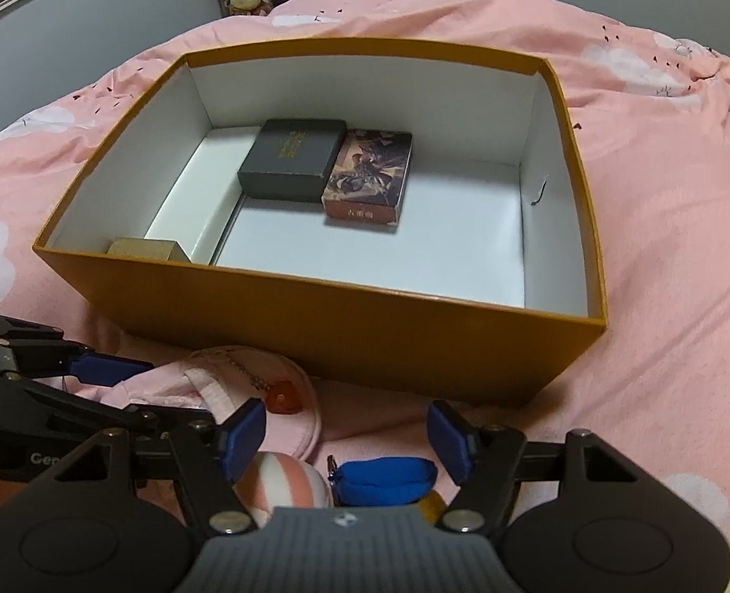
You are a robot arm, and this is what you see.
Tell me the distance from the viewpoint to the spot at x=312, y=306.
15.9 centimetres
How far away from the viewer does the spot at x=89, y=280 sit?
19.0 centimetres
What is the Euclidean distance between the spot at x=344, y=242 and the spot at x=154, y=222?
15.5 centimetres
